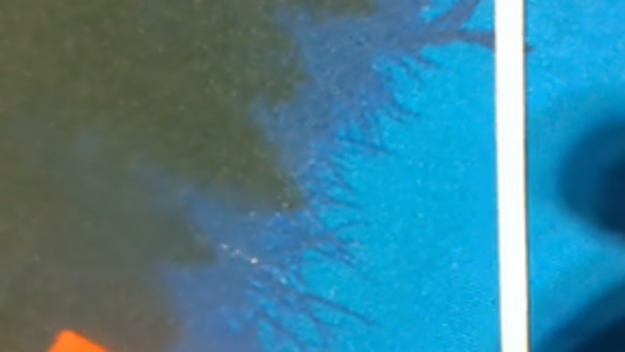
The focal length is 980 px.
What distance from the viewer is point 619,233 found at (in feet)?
0.710

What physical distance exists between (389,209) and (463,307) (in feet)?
0.091

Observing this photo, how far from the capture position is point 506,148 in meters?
0.218

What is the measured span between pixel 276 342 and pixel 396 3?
0.081 metres

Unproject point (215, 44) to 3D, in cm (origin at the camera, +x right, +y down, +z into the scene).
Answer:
(-2.2, -2.9, 22.3)

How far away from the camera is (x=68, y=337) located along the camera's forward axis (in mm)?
226

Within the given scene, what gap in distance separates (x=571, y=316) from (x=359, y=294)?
1.89 inches

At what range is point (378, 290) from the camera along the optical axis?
220 millimetres

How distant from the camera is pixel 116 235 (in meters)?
0.225

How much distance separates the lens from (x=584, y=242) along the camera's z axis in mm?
217

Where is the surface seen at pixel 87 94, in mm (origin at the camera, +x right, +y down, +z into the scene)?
(-51, -18, 226)

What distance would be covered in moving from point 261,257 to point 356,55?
5.0cm

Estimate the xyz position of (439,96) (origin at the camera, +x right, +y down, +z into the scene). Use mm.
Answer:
(28, -18, 219)

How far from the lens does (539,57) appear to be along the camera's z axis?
21.8cm

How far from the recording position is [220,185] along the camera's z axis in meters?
0.223

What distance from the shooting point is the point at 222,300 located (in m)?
0.223

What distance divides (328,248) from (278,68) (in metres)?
0.042

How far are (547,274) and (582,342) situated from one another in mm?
17
